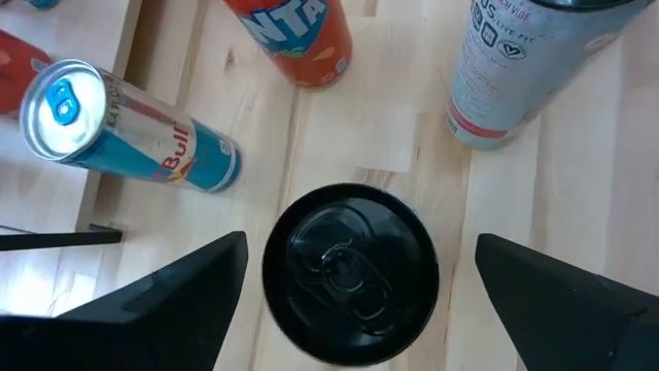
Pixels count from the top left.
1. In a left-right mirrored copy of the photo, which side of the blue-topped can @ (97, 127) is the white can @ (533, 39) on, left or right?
left
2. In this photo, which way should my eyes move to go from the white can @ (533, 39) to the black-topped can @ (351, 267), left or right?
left
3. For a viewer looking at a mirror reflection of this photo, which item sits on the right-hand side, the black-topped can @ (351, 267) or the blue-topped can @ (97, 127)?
the blue-topped can
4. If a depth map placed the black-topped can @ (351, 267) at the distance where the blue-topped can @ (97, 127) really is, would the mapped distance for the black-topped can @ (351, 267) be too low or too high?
too high
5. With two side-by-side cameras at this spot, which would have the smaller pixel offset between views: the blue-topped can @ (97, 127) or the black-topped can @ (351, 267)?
the blue-topped can
